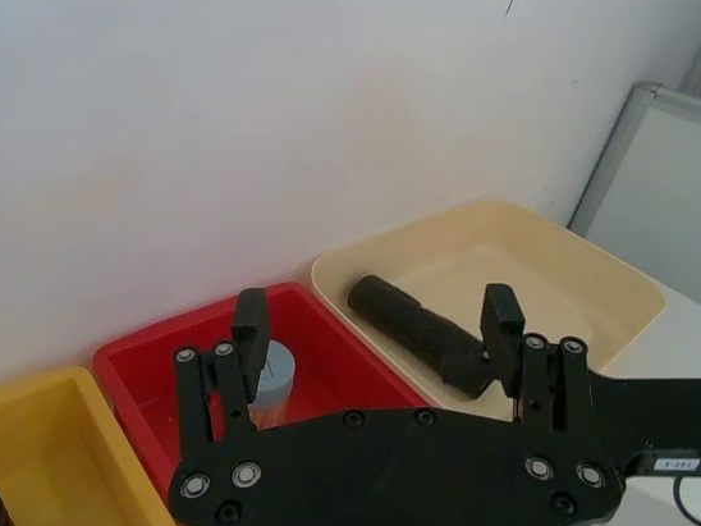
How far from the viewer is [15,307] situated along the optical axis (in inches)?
12.57

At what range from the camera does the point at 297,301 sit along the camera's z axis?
1.512ft

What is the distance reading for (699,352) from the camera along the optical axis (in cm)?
60.1

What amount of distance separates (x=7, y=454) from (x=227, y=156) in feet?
0.809

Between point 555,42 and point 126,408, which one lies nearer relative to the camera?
point 126,408

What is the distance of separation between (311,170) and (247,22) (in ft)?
0.460

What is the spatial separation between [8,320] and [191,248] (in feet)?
0.415

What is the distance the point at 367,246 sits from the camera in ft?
1.806

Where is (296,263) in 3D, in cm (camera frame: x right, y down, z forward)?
(-5.2, 0.0, 49.0)

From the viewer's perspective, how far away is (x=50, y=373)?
1.123 ft

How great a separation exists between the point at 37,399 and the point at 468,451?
1.071ft

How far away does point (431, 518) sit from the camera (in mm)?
95

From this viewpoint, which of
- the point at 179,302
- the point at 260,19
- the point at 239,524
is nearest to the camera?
the point at 239,524

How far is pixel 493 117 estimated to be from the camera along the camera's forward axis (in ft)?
1.896

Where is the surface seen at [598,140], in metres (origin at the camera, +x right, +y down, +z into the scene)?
(0.418, -0.207, 0.831)

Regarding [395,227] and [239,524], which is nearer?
[239,524]

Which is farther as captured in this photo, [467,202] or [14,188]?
[467,202]

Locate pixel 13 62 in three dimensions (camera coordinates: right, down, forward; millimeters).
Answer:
(-167, -100, 249)

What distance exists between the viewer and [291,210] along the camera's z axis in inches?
17.54

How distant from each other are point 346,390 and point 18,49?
1.062 feet

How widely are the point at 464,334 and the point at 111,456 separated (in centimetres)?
32.1

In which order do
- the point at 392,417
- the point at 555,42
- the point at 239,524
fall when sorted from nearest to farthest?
1. the point at 239,524
2. the point at 392,417
3. the point at 555,42

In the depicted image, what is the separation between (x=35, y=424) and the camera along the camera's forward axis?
339mm
